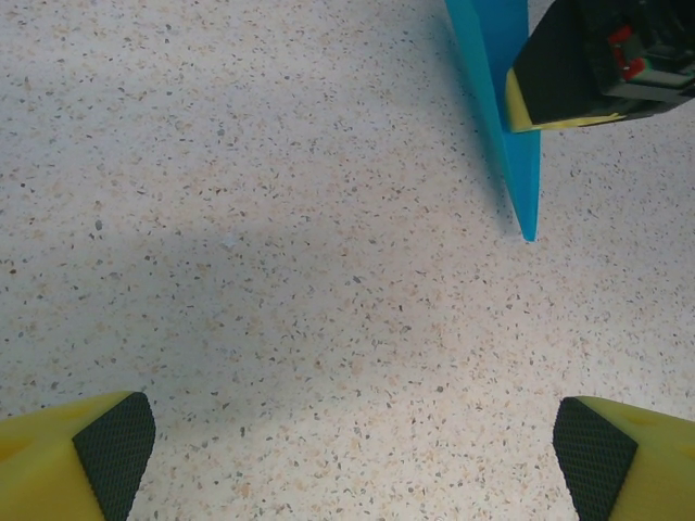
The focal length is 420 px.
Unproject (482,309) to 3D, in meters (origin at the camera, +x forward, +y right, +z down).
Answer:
(0.253, 0.081, 0.030)

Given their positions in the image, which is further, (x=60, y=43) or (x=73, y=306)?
(x=60, y=43)

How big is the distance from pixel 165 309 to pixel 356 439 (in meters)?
0.11

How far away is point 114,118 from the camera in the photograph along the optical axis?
23.4 centimetres

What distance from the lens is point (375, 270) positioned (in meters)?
0.24

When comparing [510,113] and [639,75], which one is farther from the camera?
[510,113]

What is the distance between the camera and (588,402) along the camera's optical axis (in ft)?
0.27

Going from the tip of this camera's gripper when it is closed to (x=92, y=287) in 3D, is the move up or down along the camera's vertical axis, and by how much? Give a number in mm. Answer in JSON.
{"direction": "up", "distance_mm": 21}

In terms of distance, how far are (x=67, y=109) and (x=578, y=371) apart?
0.33 m

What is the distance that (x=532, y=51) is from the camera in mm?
215

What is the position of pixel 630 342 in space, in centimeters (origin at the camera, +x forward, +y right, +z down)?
(27.3, 18.5, 5.4)

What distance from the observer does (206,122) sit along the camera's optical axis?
24.9cm

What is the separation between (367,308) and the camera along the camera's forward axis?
9.20 inches

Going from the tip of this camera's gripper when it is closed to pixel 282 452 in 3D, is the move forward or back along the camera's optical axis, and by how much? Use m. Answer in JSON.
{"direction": "forward", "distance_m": 0.104}

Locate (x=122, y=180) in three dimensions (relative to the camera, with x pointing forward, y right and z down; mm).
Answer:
(223, -120, -42)

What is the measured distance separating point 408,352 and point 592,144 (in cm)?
23.9

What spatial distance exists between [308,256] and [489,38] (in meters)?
0.18

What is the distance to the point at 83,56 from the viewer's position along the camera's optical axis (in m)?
0.24

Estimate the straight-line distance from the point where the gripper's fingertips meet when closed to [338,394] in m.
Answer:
0.12

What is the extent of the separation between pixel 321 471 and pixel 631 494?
155 mm

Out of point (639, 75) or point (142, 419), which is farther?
point (639, 75)

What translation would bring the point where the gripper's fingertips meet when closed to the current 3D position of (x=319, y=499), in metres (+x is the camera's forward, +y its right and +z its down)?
(0.101, -0.014, 0.076)

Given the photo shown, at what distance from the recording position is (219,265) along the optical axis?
0.724ft

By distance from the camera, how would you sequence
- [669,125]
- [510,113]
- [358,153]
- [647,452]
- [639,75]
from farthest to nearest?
1. [669,125]
2. [358,153]
3. [510,113]
4. [639,75]
5. [647,452]

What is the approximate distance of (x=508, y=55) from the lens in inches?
10.70

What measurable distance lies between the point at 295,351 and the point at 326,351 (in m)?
0.02

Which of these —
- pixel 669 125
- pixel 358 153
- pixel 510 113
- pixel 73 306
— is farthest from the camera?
pixel 669 125
